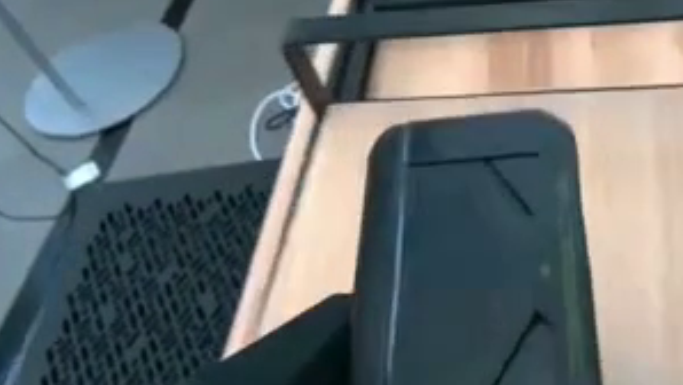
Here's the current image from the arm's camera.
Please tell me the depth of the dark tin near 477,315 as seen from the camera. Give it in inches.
Approximately 3.4 inches.
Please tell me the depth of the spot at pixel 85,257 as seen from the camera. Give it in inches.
Approximately 28.4 inches.
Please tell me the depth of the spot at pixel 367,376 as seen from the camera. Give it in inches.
Approximately 3.4 inches.
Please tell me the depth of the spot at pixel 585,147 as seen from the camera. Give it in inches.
Approximately 7.9 inches.
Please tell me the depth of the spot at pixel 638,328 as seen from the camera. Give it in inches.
Approximately 6.4 inches.
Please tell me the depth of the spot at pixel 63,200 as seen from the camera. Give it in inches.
Approximately 66.7 inches.
